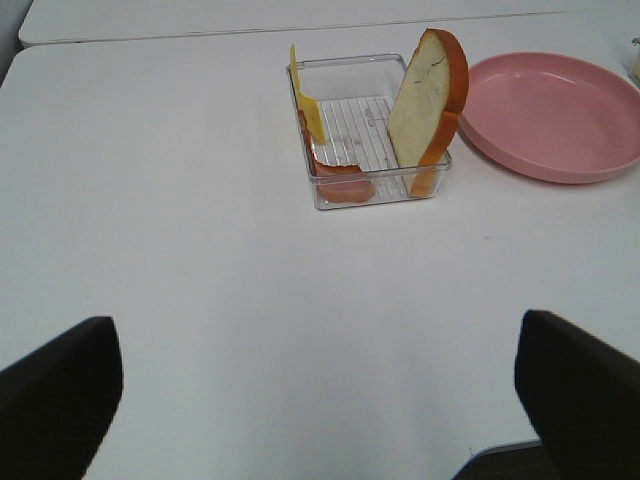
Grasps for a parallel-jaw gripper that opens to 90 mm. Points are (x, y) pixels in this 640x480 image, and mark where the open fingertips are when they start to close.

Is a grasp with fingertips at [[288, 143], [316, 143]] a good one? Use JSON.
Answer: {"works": true}

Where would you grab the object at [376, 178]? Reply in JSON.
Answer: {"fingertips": [[397, 57], [477, 76]]}

